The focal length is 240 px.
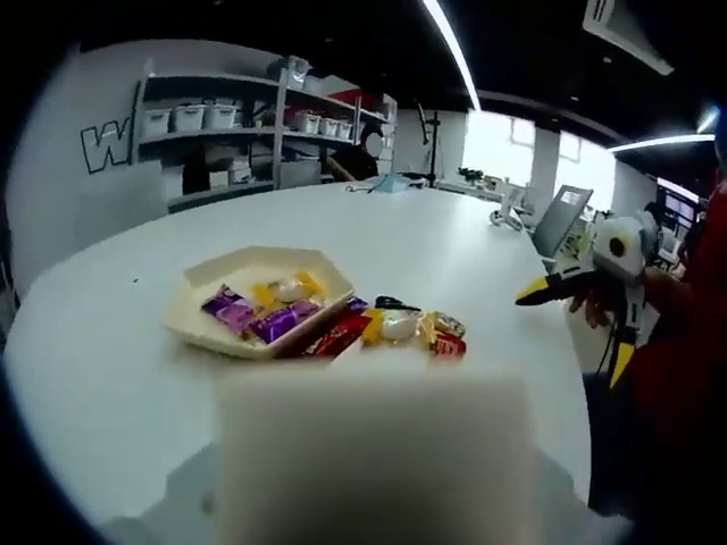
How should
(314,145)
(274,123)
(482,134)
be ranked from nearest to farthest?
(274,123) < (314,145) < (482,134)

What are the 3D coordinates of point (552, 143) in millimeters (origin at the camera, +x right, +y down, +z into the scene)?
(3997, -2812, 3436)

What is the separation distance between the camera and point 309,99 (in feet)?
7.624

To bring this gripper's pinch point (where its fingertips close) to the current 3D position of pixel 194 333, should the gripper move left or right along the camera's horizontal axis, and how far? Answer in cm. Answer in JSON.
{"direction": "left", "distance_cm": 13.4}

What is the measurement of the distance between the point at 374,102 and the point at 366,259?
186.32 inches

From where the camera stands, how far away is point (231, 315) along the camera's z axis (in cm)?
19.9

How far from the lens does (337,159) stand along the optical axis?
6.855 ft

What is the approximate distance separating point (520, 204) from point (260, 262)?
16.099ft

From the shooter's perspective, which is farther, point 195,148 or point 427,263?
point 195,148

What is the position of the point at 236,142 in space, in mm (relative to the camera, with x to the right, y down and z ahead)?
(-1525, -1527, 2183)

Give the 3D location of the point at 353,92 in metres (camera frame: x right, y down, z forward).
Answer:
(-0.251, -3.258, 3.412)

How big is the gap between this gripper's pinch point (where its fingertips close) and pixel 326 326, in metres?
0.091

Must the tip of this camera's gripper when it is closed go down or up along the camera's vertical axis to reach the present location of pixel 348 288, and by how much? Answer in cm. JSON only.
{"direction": "up", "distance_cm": 3.5}

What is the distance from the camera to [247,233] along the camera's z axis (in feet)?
1.591

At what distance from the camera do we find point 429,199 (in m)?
1.156

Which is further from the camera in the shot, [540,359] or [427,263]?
[427,263]

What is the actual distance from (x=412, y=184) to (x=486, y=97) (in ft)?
13.153

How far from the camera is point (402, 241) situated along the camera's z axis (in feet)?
1.616

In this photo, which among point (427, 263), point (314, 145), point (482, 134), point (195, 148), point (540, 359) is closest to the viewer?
point (540, 359)

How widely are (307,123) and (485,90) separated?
359.3 cm

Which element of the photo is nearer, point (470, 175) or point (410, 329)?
point (410, 329)

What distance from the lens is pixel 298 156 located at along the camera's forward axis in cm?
295.5

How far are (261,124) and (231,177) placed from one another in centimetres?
70.9

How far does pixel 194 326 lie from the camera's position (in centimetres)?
19.3

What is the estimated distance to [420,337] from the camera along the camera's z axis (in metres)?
0.210

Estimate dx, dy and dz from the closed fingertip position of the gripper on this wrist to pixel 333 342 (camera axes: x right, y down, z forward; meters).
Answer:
(-0.026, 0.007, 0.069)

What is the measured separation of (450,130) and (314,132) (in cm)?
353.7
